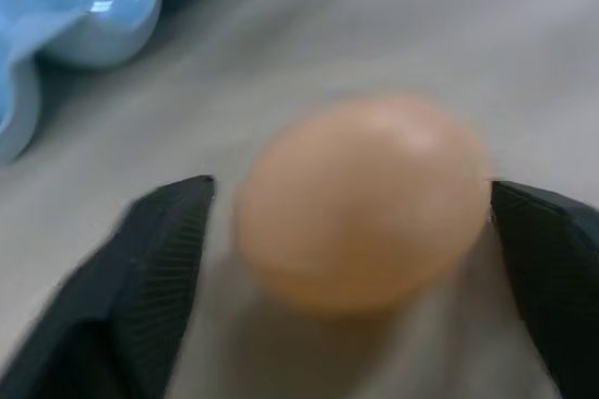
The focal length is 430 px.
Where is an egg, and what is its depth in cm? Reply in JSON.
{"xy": [361, 204], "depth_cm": 7.9}
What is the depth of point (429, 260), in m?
0.081
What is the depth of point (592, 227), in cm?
7.0
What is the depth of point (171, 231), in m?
0.072
